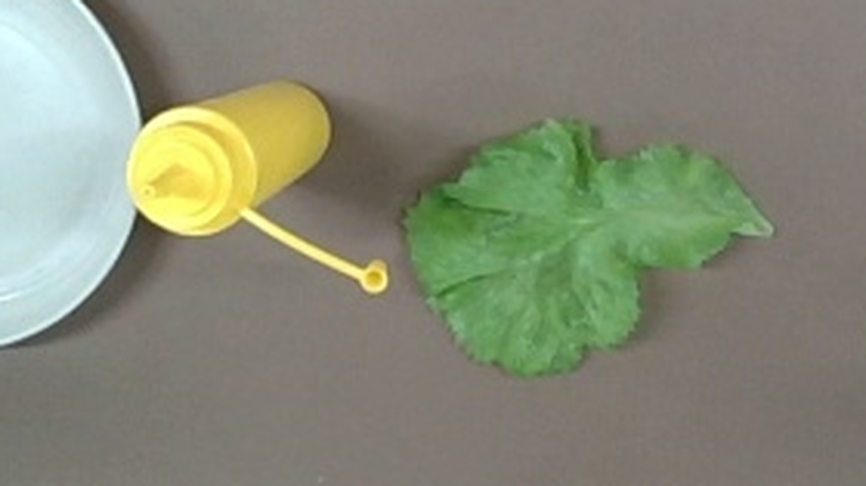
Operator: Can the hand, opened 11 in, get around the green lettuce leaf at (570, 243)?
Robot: Yes.
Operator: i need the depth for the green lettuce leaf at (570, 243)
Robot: 0.563 m from the camera.
